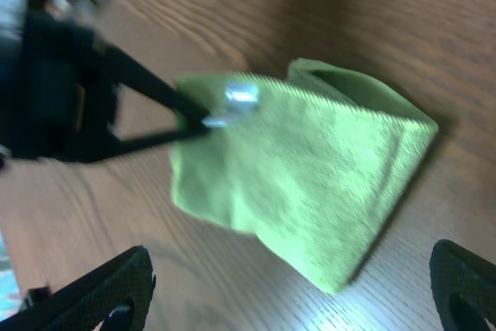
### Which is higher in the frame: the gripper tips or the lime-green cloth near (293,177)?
the lime-green cloth near (293,177)

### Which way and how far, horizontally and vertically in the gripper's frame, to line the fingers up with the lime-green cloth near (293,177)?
6 millimeters right / 34 millimeters down

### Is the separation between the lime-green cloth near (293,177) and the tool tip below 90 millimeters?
no

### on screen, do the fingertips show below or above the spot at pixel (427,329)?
above

